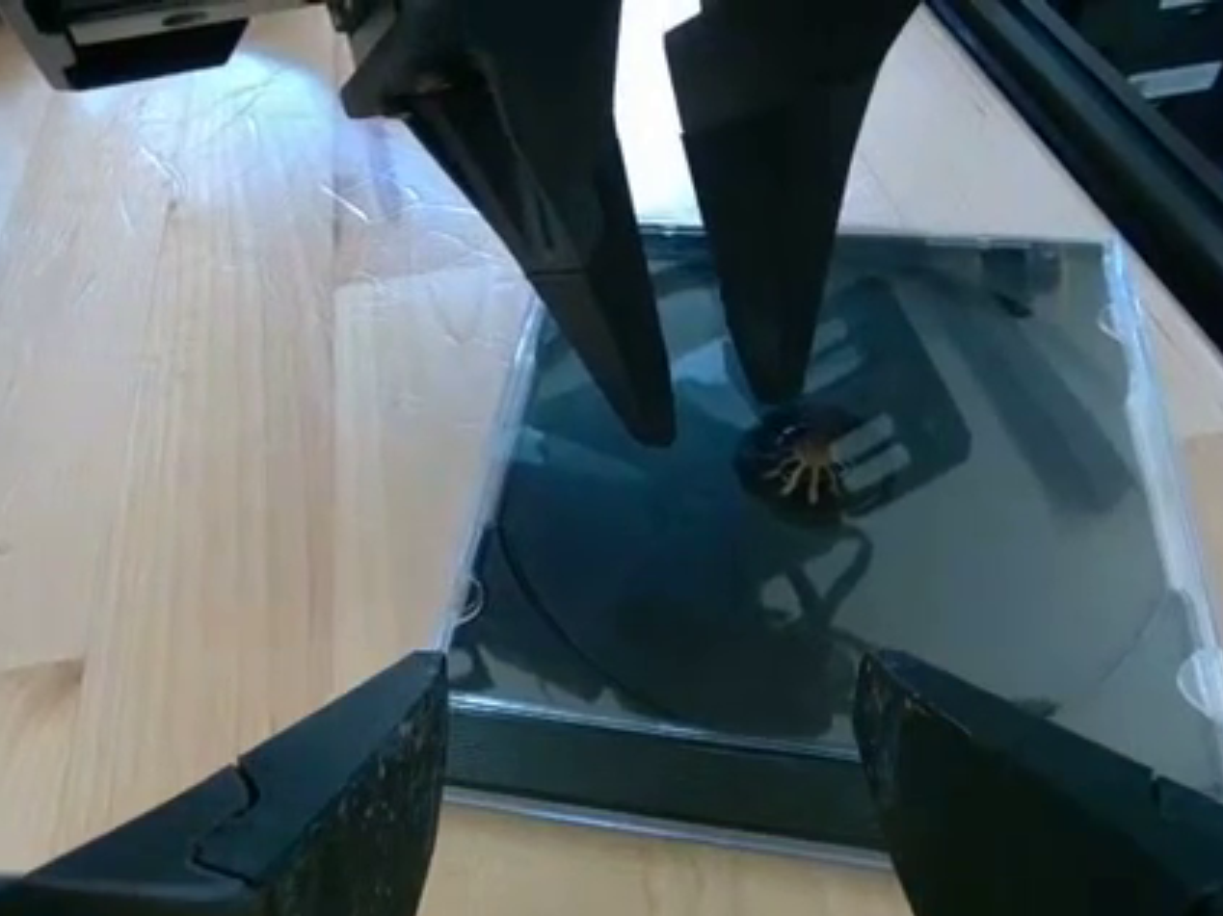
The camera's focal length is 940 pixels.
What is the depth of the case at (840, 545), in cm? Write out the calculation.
Physical size ≈ 13.3 cm
Endpoints: (475, 535), (1198, 555)
Apparent size = √((1198 − 475)² + (555 − 535)²) = 723 px
Depth = focal length × physical size ÷ apparent size = 940 × 13.3 ÷ 723 = 17.3 cm
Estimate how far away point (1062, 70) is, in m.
0.247
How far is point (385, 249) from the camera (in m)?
0.243
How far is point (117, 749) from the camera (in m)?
0.164
